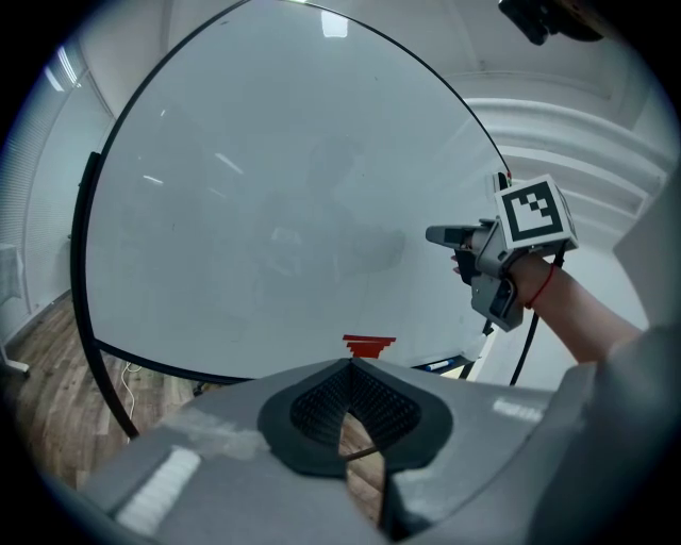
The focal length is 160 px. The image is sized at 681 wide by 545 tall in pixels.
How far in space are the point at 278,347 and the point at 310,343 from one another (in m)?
0.05

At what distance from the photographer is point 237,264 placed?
7.50 inches

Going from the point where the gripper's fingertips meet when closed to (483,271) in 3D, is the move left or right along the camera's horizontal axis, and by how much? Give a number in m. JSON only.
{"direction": "right", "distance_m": 0.147}

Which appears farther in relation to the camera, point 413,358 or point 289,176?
point 413,358

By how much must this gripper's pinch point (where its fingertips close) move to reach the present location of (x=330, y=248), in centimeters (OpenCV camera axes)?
(-2.8, -9.3, 12.7)

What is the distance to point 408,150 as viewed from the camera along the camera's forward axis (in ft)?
0.84

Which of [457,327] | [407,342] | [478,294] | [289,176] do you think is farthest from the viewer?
[457,327]

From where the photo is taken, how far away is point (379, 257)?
27.4 centimetres

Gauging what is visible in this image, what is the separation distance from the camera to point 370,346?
1.004 feet

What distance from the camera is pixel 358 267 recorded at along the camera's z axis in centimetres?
26.1

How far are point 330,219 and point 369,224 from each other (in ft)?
0.22

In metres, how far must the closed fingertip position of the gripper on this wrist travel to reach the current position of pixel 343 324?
0.16

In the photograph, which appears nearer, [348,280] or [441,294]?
[348,280]

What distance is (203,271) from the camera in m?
0.17

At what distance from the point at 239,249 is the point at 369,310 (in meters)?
0.23

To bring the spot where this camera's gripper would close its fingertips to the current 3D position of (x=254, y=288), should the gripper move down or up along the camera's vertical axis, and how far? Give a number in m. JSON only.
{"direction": "up", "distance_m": 0.034}

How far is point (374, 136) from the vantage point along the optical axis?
0.738 feet

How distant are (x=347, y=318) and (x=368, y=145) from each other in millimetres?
300

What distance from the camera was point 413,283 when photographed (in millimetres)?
320

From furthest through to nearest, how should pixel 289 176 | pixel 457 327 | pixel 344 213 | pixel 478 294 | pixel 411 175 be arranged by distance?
pixel 457 327 → pixel 411 175 → pixel 344 213 → pixel 289 176 → pixel 478 294

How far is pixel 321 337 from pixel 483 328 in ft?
2.45

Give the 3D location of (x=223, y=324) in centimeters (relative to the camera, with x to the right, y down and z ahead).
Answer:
(-17.2, 7.1, 19.5)

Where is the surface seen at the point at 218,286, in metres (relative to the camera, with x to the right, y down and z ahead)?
(-0.169, 0.016, 0.185)

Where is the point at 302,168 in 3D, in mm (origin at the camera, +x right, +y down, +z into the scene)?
(-58, -149, 197)

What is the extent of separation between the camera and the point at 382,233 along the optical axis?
0.27 m

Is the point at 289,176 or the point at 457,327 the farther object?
the point at 457,327

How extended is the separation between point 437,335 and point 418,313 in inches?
5.46
